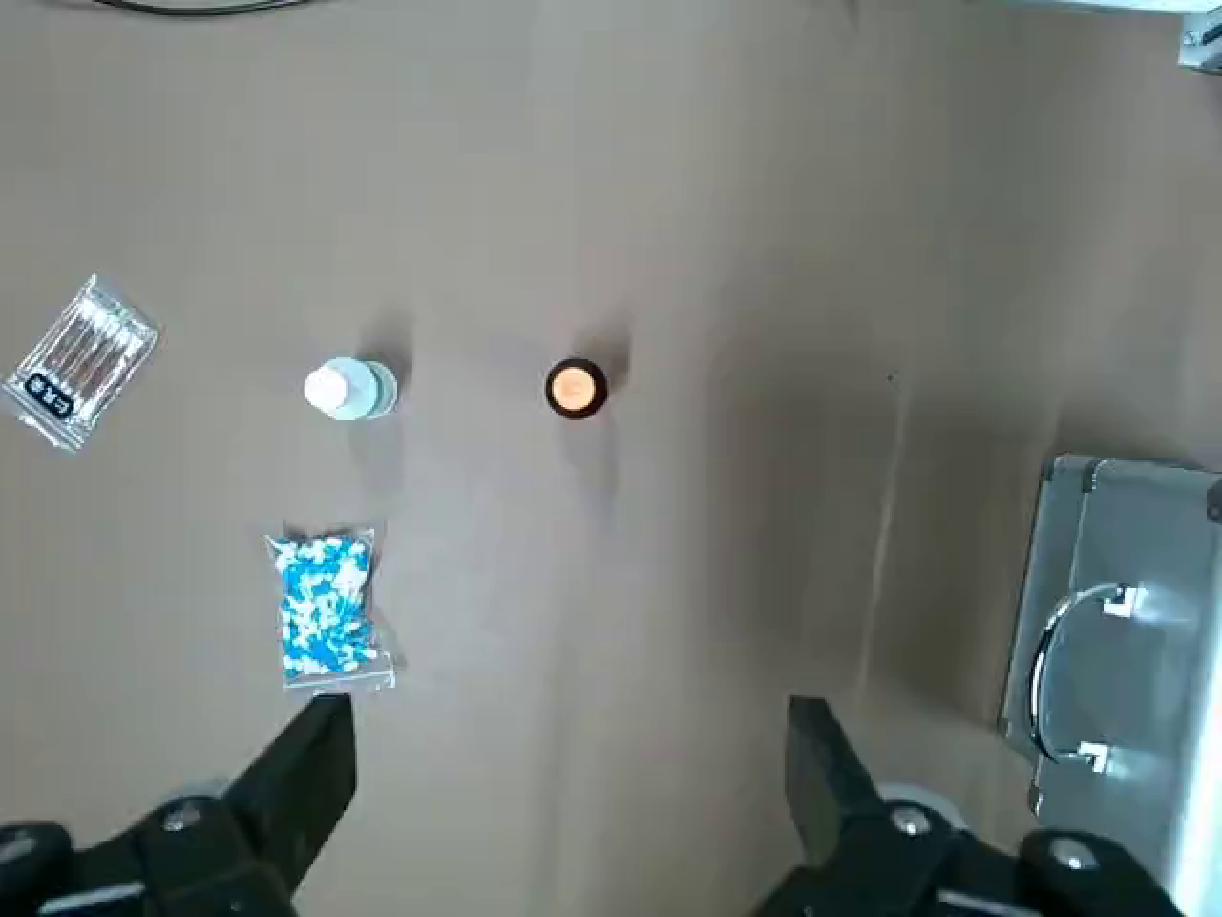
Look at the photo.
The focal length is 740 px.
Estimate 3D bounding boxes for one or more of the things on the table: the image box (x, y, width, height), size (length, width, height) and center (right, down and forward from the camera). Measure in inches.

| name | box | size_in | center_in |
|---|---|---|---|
| white bottle | [304, 357, 93, 65] | [1.6, 1.5, 3.7] | [-7.4, -2.0, 21.8] |

